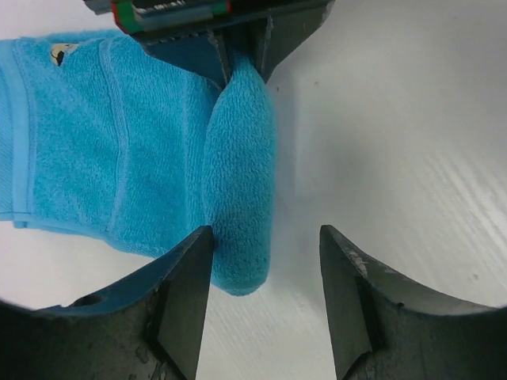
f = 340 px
The gap between the jaw tips and the blue towel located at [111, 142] is about 110 mm.
